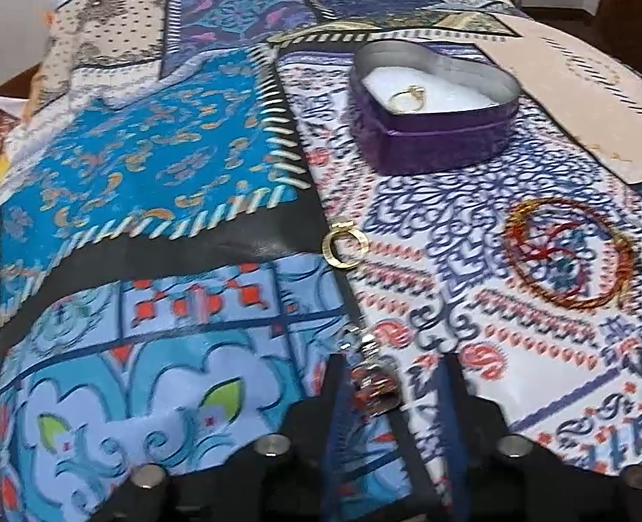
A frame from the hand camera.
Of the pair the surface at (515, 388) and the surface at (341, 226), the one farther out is the surface at (341, 226).
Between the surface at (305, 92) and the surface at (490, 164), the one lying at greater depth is the surface at (305, 92).
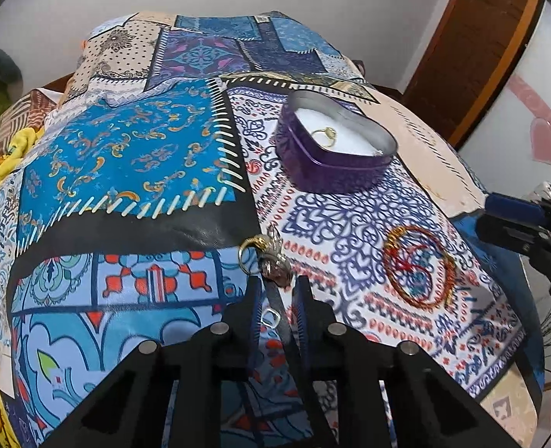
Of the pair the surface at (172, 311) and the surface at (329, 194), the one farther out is the surface at (329, 194).
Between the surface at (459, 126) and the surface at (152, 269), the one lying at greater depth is the surface at (459, 126).
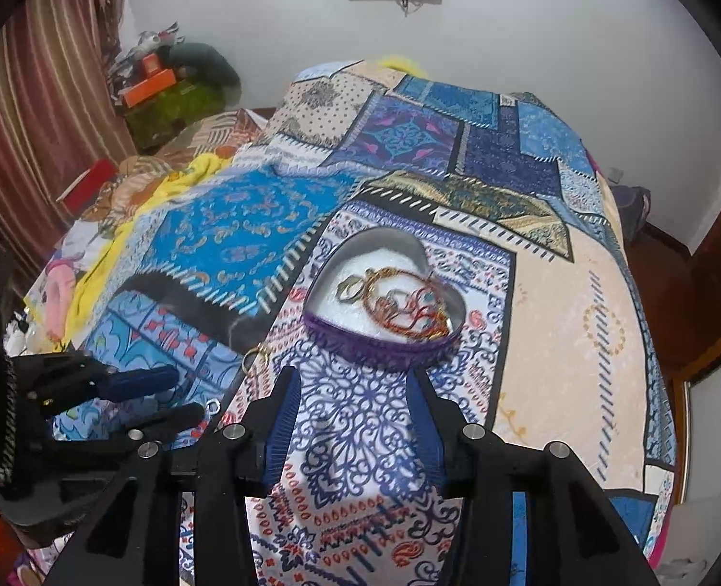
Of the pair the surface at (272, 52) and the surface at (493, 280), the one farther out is the surface at (272, 52).
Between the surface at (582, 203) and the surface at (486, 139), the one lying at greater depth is the surface at (486, 139).
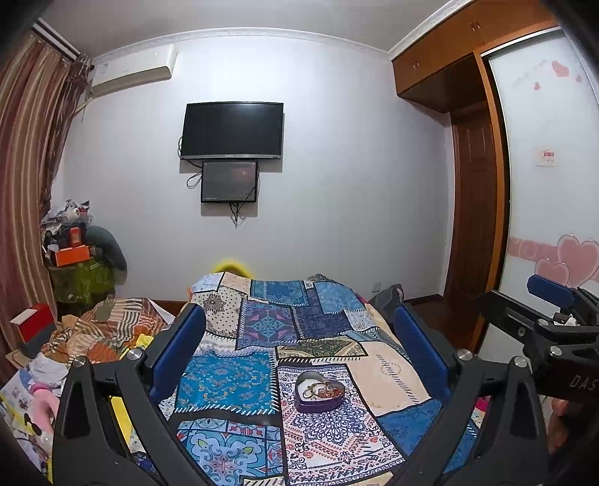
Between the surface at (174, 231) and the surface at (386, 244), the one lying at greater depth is the surface at (386, 244).
